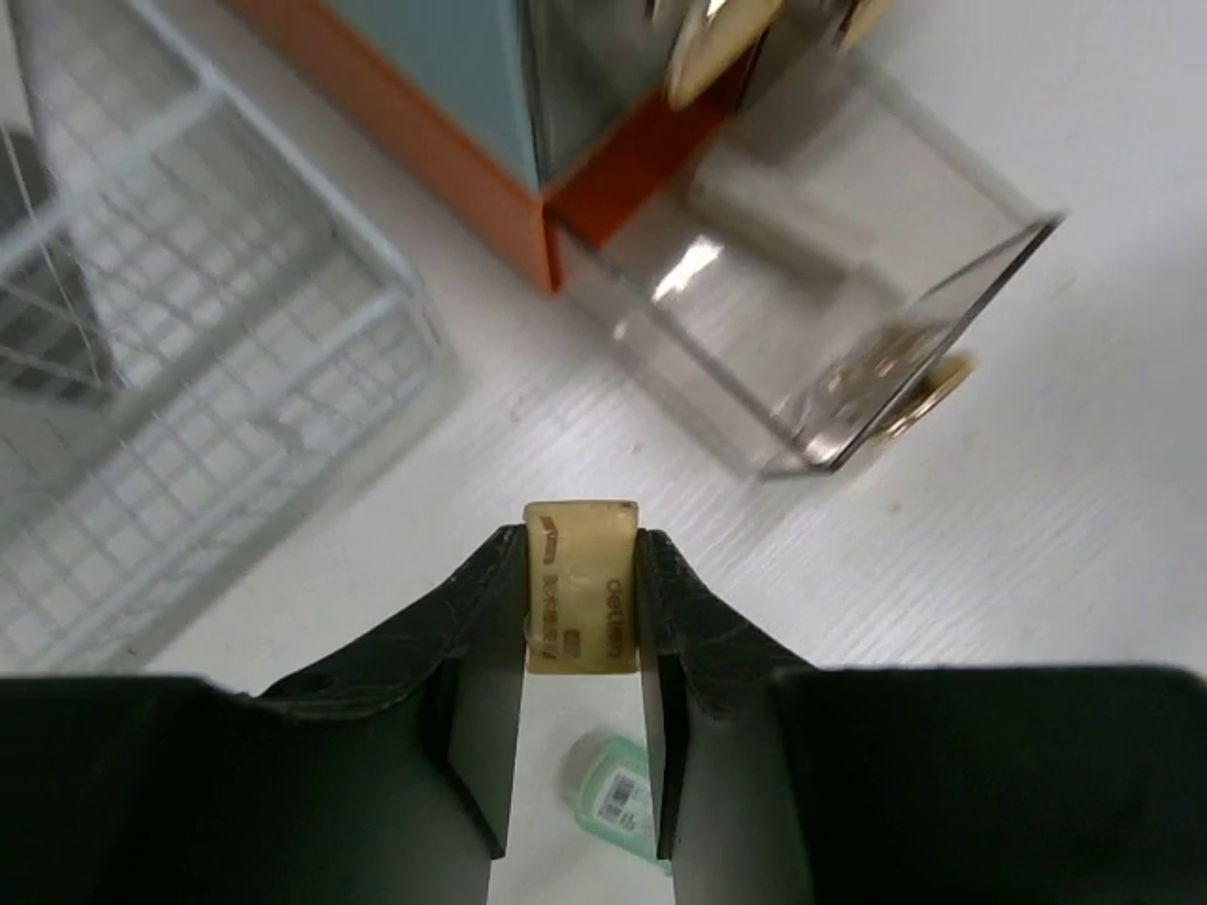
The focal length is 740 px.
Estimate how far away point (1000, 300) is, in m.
0.24
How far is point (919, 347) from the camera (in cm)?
16.9
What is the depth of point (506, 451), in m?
0.23
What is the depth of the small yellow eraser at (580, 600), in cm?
13.5
